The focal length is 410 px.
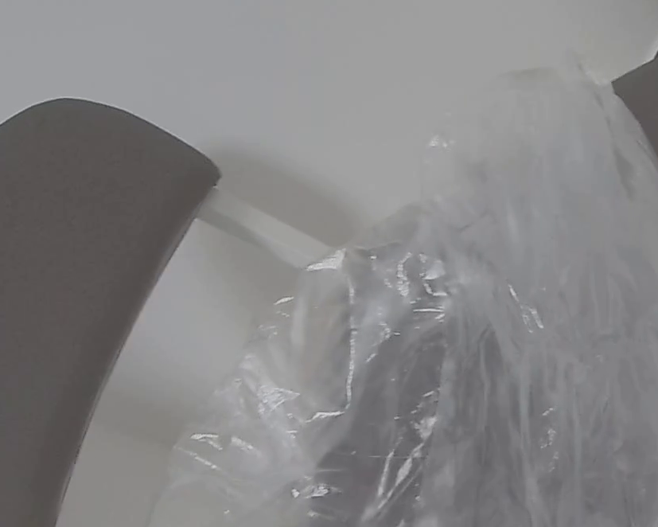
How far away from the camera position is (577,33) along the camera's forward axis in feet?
2.083

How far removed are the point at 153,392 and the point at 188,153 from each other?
11.79 inches

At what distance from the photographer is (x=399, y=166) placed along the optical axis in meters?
0.584

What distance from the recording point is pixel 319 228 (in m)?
0.565

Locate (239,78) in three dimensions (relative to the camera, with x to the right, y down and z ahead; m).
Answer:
(-0.114, -0.225, 0.514)

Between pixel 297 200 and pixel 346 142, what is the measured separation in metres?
0.099

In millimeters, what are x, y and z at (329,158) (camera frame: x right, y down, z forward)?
(-3, -137, 557)

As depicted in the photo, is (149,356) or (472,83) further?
(472,83)

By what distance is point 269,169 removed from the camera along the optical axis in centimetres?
53.8

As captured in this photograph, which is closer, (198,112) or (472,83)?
(198,112)

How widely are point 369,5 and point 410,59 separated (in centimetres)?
9.2

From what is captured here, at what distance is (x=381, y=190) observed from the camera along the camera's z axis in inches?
22.92

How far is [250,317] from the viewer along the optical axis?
1.788ft

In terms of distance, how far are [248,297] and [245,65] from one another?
0.931ft

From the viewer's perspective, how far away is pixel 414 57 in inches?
22.35

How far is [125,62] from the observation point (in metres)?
0.474

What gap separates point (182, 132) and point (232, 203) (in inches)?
6.37

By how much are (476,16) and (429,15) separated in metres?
0.081

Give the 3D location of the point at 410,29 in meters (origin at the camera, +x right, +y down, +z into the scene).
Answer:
(0.096, -0.333, 0.561)

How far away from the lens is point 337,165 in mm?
561
